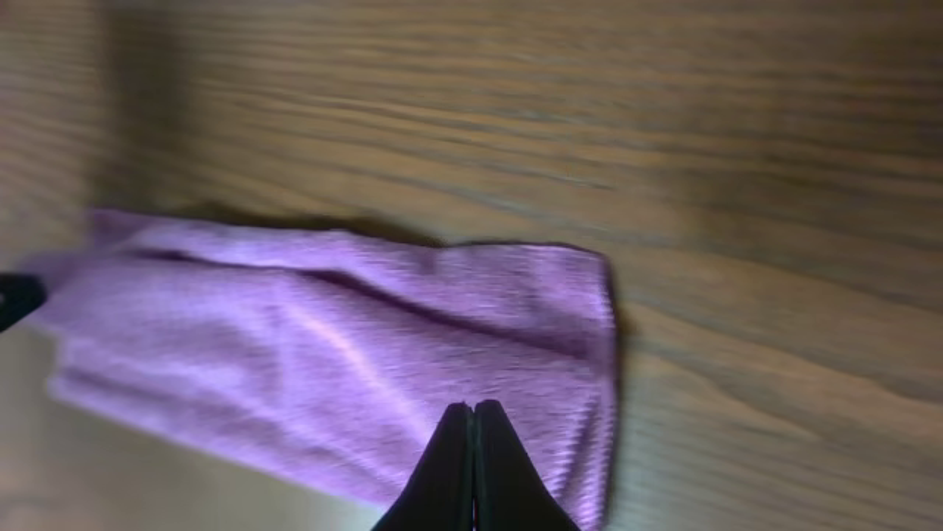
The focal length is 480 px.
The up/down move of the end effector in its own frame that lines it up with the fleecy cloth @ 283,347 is 0.054 m down.
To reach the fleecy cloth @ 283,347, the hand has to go left.
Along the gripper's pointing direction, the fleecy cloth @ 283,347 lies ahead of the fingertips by 0.109 m.
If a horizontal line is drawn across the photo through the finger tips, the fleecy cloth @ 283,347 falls above it.
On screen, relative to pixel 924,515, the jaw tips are higher.
